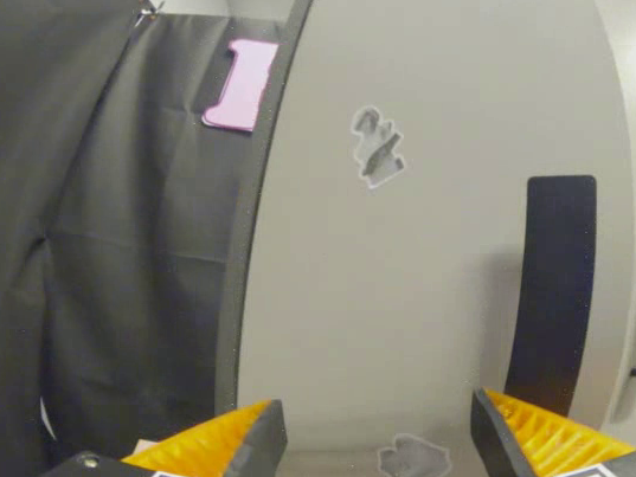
Question: If you measured straight from the spot at 190,84 to the spot at 259,251 with a ruler, what would you get?
Answer: 93.5 centimetres

Question: Camera distance of the spot at 172,322?
Answer: 90.4 centimetres

Question: what is distance of the spot at 259,251 to the camera
Answer: 31.3 centimetres

